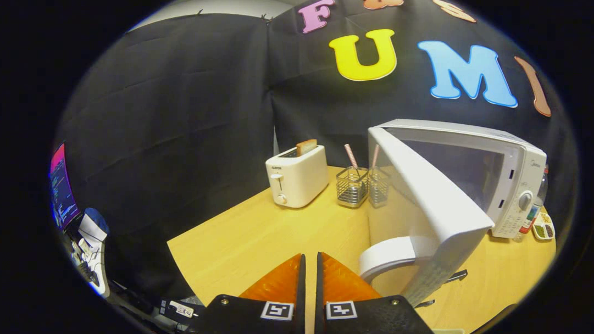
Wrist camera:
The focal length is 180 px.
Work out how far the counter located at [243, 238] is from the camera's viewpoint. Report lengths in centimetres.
around 42.4 cm
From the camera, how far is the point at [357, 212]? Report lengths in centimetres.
around 45.0 cm
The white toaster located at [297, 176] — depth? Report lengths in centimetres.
around 47.9 cm
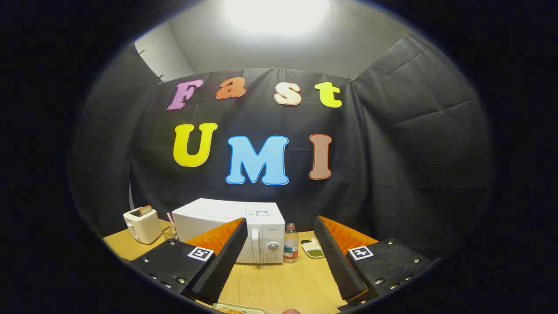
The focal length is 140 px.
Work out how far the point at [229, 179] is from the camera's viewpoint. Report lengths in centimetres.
around 72.9 cm
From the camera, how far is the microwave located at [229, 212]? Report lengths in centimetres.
around 45.3 cm
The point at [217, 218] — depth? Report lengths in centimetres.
around 37.8 cm
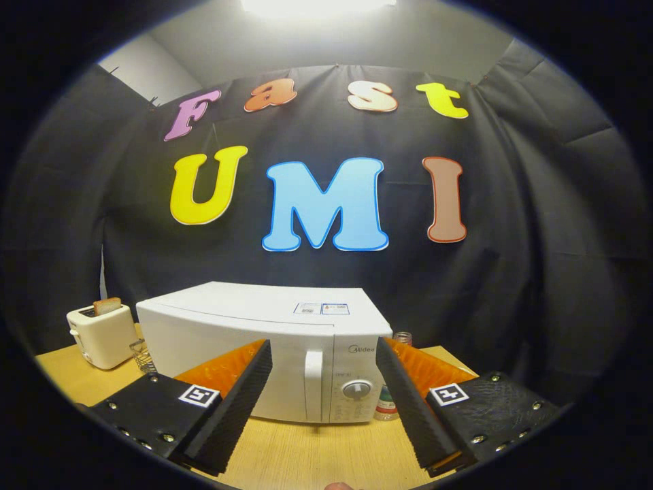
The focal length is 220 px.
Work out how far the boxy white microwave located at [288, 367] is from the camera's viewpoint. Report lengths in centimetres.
around 23.4 cm
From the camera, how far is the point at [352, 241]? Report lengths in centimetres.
around 58.2 cm
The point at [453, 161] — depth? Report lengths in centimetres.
around 58.4 cm
